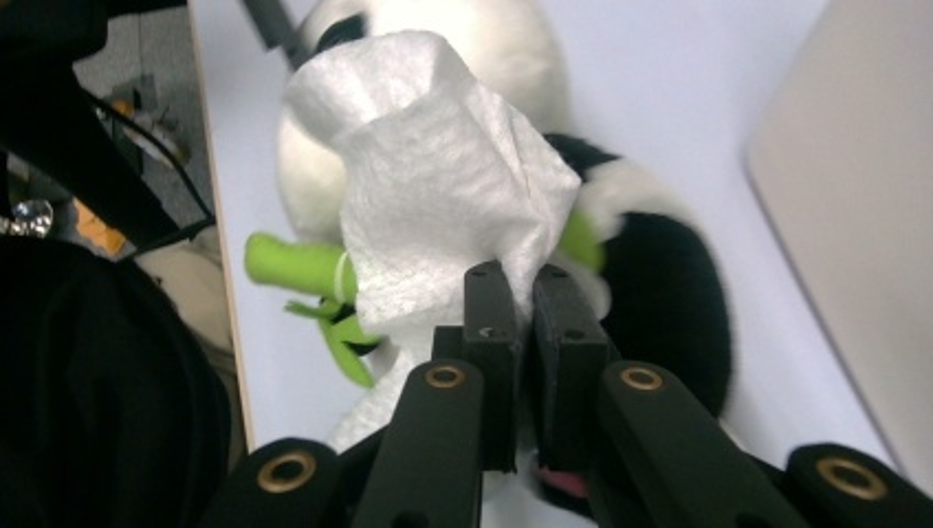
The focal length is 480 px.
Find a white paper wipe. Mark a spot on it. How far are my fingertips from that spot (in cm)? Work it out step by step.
Where the fingertips would meet: pixel (503, 301), depth: about 11.2 cm
White paper wipe: pixel (460, 185), depth: about 10.0 cm
Forward = object depth - fingertip depth = 10.0 - 11.2 = -1.2 cm
Right of the fingertips: about -1.0 cm
Down from the fingertips: about -2.5 cm
Distance = sqrt(forward^2 + right^2 + down^2) = sqrt((-1.2)^2 + (-1.0)^2 + (-2.5)^2) = 2.9 cm
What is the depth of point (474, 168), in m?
0.100
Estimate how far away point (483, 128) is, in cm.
10.6
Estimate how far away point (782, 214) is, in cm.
24.5
